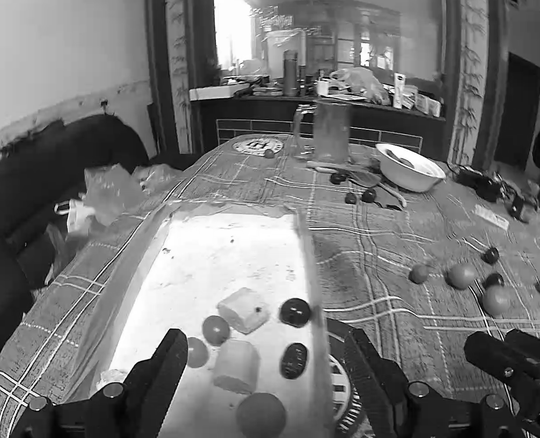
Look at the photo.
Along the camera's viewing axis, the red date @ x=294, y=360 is 19 centimeters out.
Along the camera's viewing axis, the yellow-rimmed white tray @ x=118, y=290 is 23 centimeters out.
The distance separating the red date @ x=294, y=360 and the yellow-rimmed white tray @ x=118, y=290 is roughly 18 centimeters.
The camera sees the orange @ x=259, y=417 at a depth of 14 centimeters.
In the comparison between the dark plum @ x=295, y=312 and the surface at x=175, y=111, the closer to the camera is the dark plum @ x=295, y=312.
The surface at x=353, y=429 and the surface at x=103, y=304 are 23 centimeters apart.
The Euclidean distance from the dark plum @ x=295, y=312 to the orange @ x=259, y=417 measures 10 centimeters.
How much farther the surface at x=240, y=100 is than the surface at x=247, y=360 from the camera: 105 centimeters.
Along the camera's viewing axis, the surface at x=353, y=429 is 15 centimeters out.
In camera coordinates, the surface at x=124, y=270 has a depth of 25 centimeters.
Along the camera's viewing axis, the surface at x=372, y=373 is 8 centimeters out.
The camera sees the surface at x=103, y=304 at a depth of 21 centimeters.
